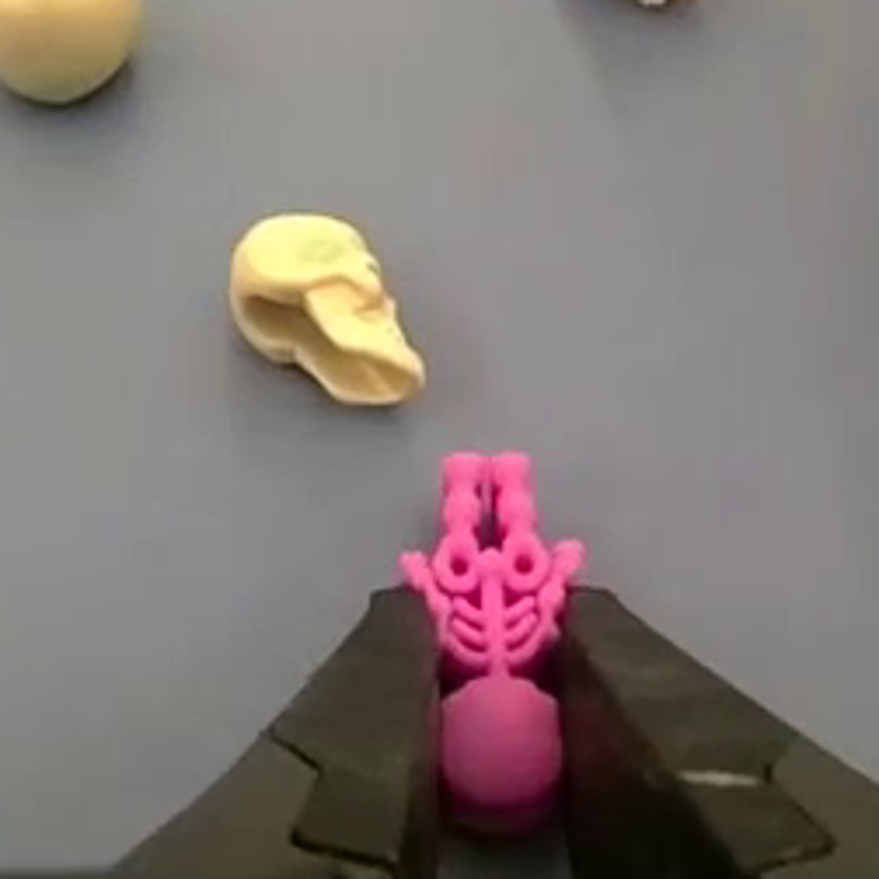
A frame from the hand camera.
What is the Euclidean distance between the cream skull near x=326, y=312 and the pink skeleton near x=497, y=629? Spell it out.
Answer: four centimetres
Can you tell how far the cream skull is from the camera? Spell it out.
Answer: twelve centimetres
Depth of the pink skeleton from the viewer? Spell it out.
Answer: ten centimetres
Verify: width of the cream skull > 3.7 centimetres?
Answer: no
